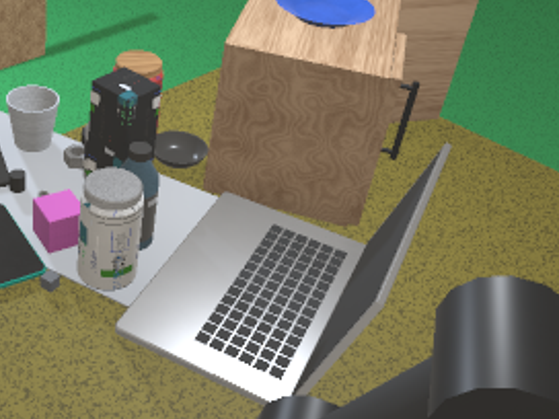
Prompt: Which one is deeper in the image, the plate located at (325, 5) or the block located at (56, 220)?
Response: the plate

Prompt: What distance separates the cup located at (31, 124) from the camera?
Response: 46.1 in

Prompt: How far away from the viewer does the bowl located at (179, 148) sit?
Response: 50.9 in

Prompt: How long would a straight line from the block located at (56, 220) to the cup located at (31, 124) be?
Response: 9.2 in

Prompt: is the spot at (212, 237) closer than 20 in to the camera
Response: no

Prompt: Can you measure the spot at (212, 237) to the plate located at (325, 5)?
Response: 15.9 in

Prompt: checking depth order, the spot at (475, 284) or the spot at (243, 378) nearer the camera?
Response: the spot at (475, 284)

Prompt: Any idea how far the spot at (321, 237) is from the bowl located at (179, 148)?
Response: 11.4 in

